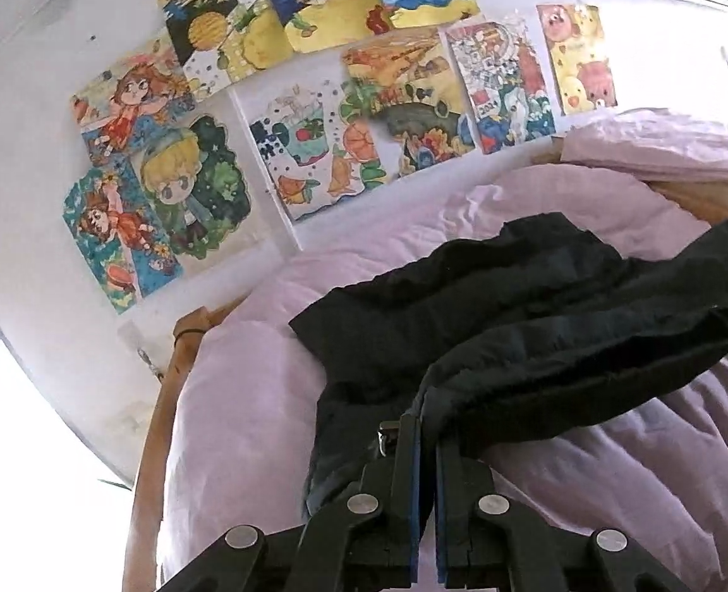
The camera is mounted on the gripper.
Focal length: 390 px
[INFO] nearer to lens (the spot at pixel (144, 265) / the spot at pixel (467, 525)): spot at pixel (467, 525)
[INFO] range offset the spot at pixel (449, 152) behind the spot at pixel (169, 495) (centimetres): 58.5
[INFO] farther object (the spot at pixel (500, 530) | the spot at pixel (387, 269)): spot at pixel (387, 269)
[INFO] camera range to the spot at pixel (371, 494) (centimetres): 7.9
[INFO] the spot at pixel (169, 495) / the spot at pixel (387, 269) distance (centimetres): 55.2
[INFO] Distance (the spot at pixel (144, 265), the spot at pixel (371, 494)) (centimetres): 101.0
